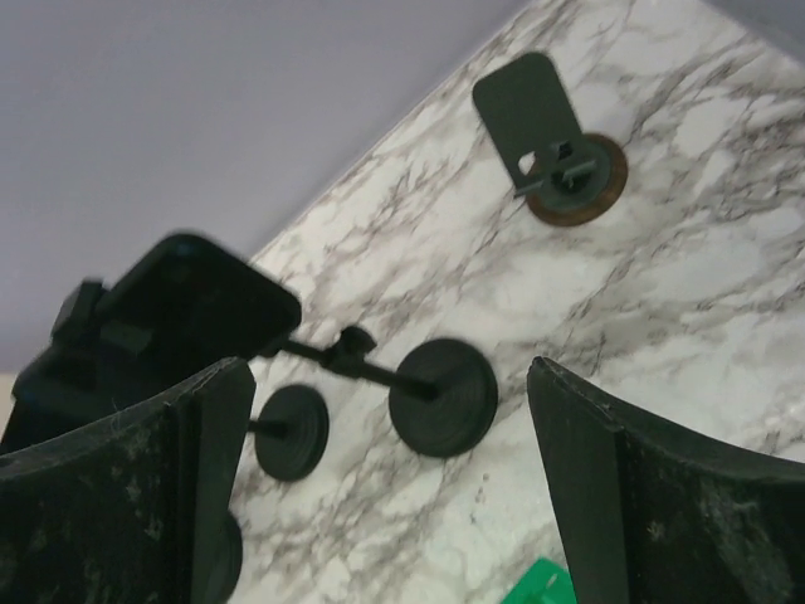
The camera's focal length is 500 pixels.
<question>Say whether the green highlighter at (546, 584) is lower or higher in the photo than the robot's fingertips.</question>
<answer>Lower.</answer>
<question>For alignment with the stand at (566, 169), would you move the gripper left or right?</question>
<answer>Right.</answer>
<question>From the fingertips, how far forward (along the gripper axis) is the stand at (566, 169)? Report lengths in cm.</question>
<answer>~25.6 cm.</answer>
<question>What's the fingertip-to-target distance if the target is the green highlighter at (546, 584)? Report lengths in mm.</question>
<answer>~261 mm.</answer>
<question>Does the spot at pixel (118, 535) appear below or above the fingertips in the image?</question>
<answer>Below.</answer>
